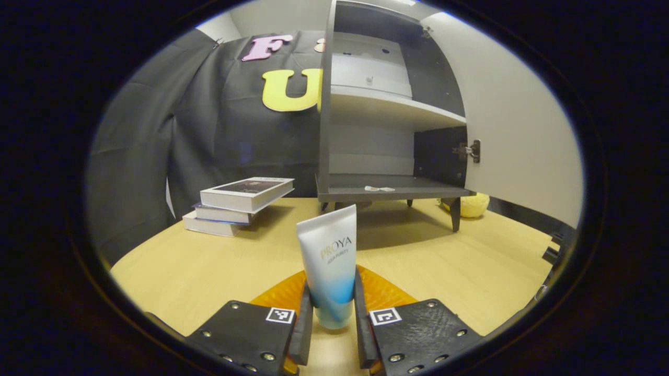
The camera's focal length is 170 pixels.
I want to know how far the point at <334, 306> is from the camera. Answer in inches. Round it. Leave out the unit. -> 4
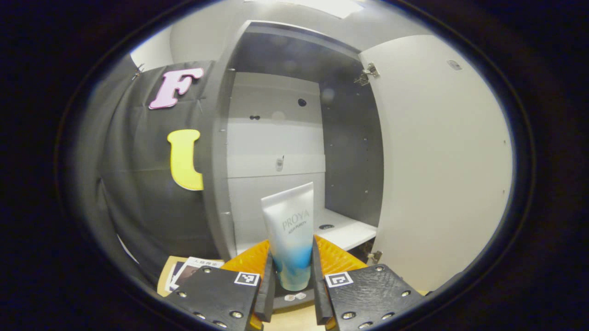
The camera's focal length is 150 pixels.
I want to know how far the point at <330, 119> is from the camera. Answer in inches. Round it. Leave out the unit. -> 25
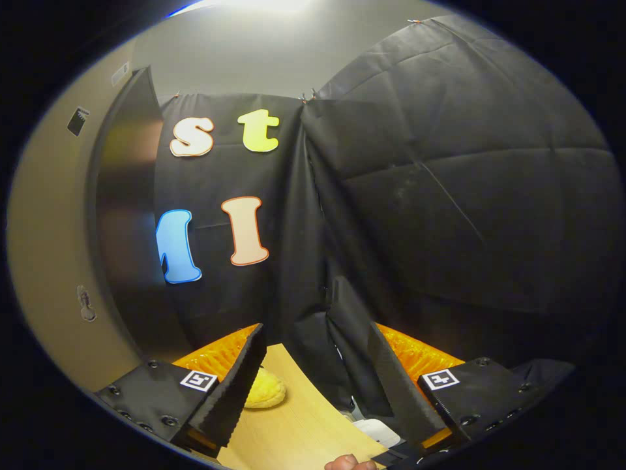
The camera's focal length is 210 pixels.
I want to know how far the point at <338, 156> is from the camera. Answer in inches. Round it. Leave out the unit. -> 29
